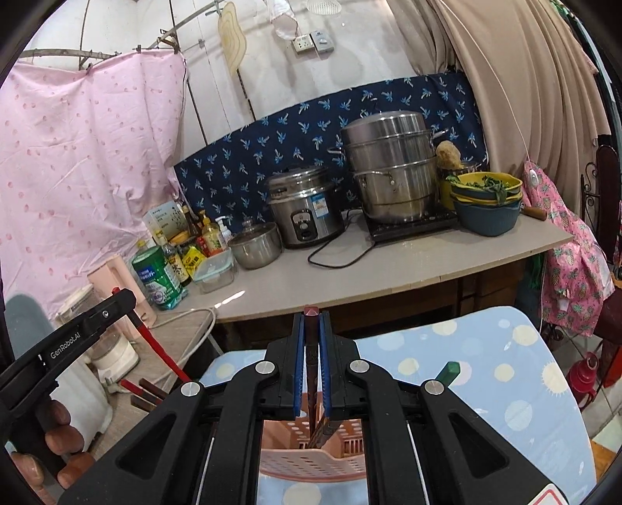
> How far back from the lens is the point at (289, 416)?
6 cm
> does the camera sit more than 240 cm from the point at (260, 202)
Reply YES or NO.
NO
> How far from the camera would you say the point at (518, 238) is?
48 cm
